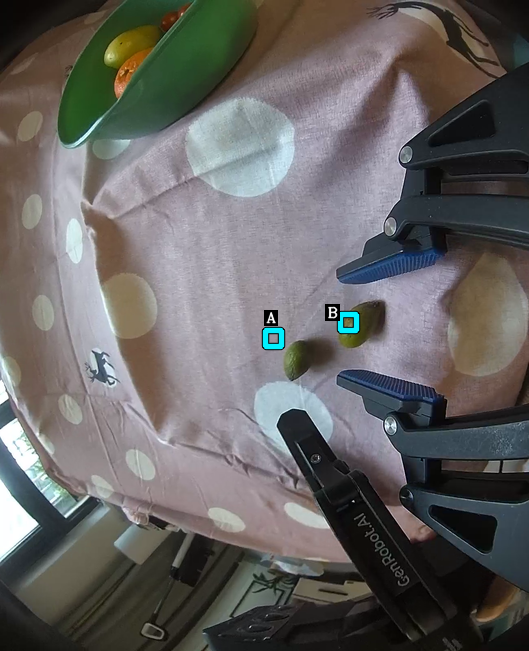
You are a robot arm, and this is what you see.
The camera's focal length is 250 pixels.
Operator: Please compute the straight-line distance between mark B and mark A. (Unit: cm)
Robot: 6
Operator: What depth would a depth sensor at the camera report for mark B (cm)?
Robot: 13
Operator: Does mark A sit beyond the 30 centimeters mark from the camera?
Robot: Nope.
